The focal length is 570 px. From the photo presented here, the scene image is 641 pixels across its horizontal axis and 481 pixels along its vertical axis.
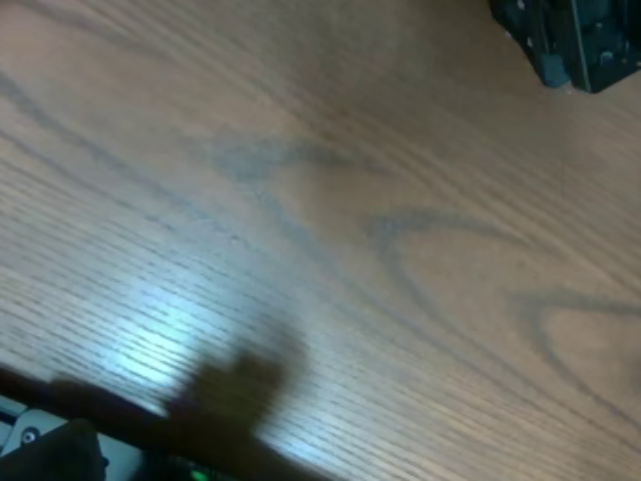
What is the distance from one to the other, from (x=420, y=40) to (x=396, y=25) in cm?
1.7

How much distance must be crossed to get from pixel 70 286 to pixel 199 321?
7.5 centimetres

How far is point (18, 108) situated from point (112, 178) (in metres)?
0.06

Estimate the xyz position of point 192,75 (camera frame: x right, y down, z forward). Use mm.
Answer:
(-73, -95, 336)

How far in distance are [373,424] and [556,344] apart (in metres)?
0.13

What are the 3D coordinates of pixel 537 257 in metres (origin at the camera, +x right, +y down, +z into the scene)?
(0.141, 0.011, 0.355)

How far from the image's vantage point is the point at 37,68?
0.33 m

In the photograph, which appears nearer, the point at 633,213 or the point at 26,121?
the point at 26,121

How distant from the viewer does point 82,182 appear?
0.34m

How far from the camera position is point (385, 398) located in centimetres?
35.4

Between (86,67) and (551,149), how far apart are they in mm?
282

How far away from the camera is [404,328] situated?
13.87 inches

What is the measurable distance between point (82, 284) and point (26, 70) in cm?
12.3

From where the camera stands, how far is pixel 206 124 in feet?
1.11

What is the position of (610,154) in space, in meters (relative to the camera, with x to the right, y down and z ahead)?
(0.189, -0.056, 0.355)

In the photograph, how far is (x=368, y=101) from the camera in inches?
13.50

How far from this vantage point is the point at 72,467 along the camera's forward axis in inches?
3.53

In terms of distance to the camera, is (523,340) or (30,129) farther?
(523,340)

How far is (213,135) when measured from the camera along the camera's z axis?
1.109ft

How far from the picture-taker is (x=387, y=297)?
0.35 m
